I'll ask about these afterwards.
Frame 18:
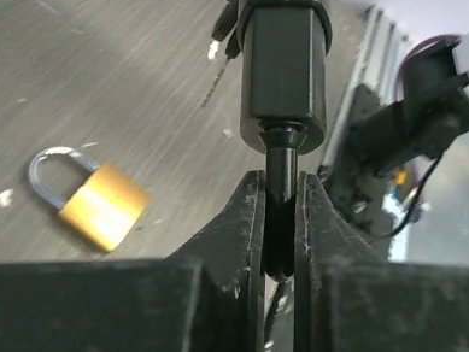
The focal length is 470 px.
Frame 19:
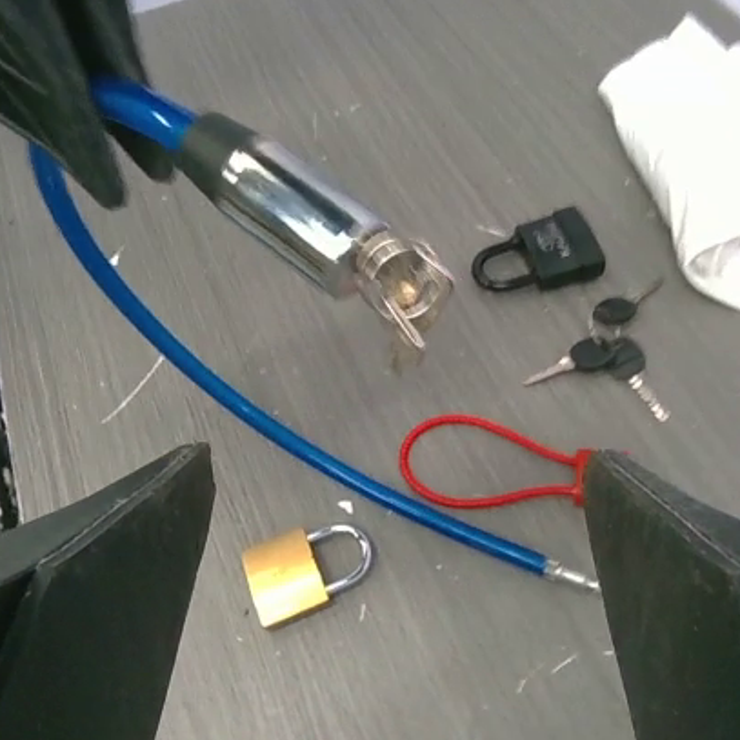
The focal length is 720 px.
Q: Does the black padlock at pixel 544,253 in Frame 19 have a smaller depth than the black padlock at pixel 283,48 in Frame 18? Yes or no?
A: No.
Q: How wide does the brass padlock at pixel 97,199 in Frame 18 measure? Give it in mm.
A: About 42 mm.
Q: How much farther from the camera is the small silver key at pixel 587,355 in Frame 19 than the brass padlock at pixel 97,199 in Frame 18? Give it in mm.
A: 183 mm.
